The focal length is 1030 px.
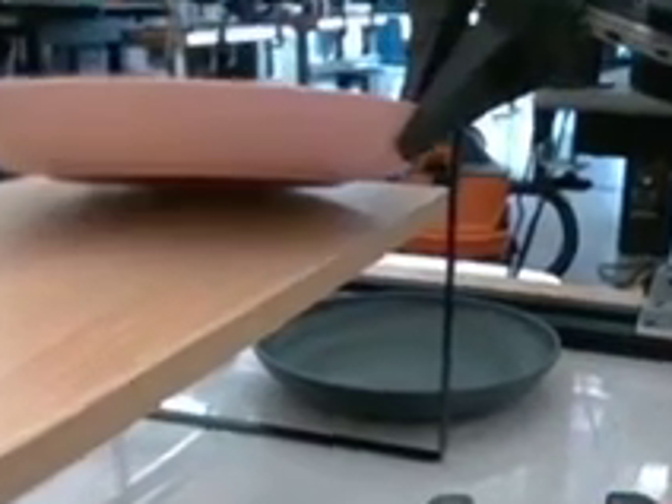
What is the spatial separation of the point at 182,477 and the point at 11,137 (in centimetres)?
20.5

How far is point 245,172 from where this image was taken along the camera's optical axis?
0.41m

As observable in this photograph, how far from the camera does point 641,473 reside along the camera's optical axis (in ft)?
1.69

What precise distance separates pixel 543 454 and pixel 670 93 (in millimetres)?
219

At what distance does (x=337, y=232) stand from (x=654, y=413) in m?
0.29

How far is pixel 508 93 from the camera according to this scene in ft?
1.33

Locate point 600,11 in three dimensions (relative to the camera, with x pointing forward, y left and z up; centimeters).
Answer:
(39.5, -10.1, 9.1)

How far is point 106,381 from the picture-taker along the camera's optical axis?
0.839 ft

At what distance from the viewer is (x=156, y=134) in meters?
0.40

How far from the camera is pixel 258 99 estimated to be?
1.280 feet

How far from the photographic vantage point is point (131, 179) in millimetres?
421

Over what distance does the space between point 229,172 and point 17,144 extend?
0.08 m

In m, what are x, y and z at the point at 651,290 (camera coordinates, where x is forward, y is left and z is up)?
(0.774, -0.244, -0.029)

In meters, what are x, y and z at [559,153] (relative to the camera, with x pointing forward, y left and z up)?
(1.132, -0.248, 0.107)

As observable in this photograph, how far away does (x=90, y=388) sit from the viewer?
25.3 cm

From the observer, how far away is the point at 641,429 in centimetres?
57.1
